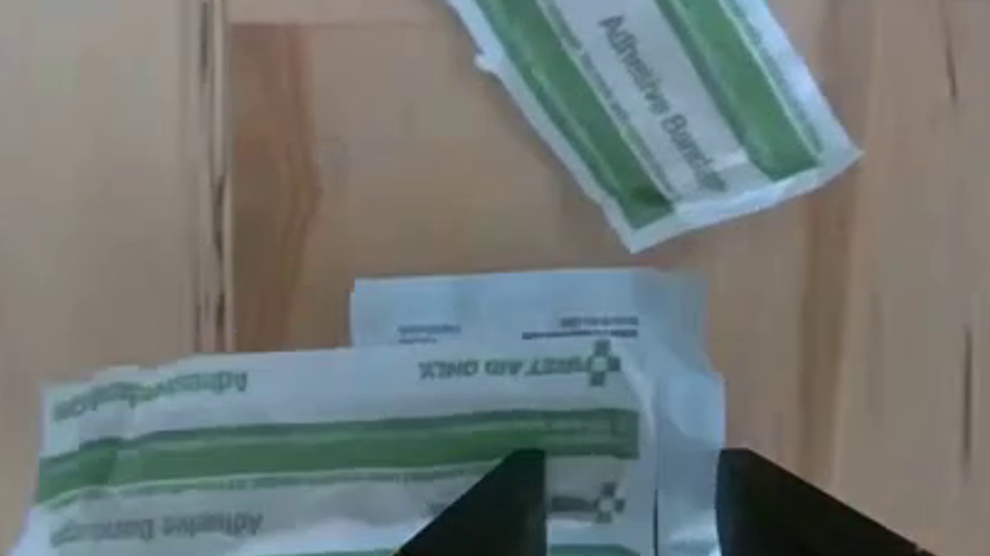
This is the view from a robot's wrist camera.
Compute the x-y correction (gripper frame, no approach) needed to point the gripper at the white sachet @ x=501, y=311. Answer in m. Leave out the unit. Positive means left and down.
(+0.019, -0.021)
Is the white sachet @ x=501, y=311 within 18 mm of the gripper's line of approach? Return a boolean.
False
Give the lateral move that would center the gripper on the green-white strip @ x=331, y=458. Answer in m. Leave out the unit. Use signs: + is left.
+0.044
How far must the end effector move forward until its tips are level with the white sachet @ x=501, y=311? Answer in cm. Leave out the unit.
0.7
